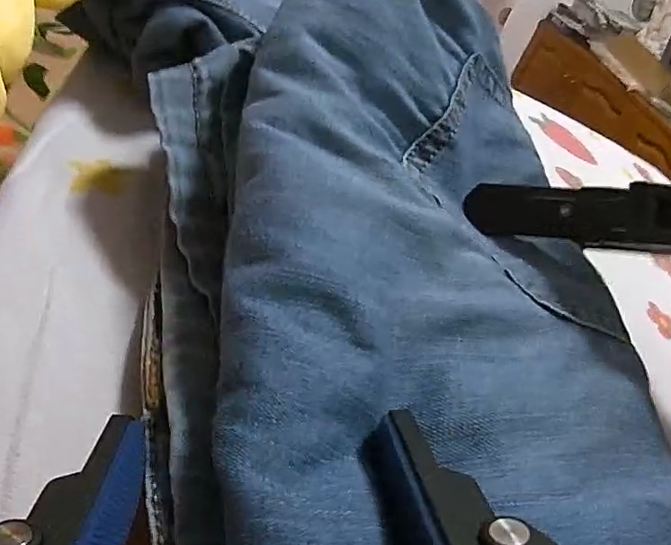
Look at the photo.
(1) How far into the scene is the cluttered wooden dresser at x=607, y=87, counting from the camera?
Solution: The cluttered wooden dresser at x=607, y=87 appears at a camera distance of 71.0 inches.
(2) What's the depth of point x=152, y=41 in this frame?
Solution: Measured from the camera, point x=152, y=41 is 8.3 inches away.
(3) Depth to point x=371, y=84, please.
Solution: Relative to the camera, point x=371, y=84 sits at a depth of 7.0 inches.
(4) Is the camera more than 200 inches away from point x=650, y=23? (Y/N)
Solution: N
